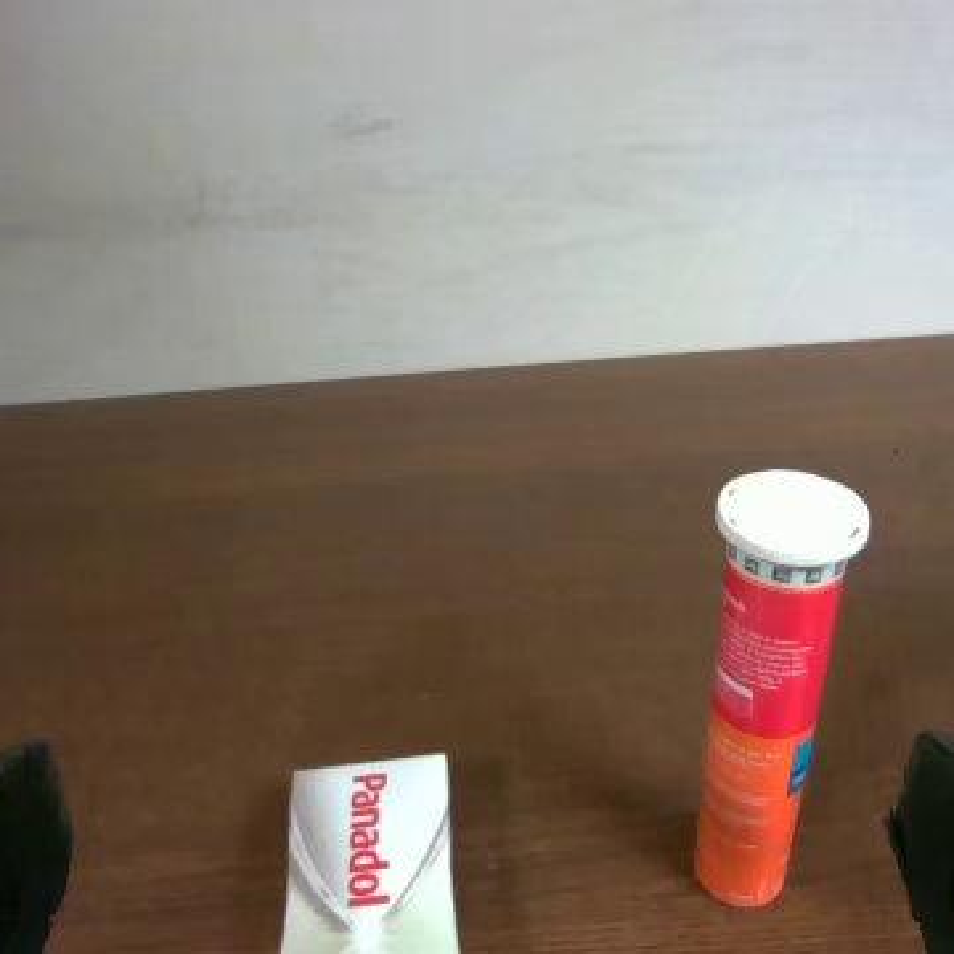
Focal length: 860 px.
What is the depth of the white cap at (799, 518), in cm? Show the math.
Real size ≈ 3.4 cm
Edge pixels: (719, 518), (867, 518)
Size in pixels = 867 - 719 = 148 px
Depth = focal length * real size / size in pixels = 860 * 3.4 / 148 = 19.8 cm
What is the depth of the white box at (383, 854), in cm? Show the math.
Real size ≈ 4.7 cm
Edge pixels: (290, 854), (449, 854)
Size in pixels = 449 - 290 = 159 px
Depth = focal length * real size / size in pixels = 860 * 4.7 / 159 = 25.4 cm
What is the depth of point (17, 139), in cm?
53.3
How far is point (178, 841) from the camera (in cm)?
29.1
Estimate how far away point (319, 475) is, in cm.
50.7
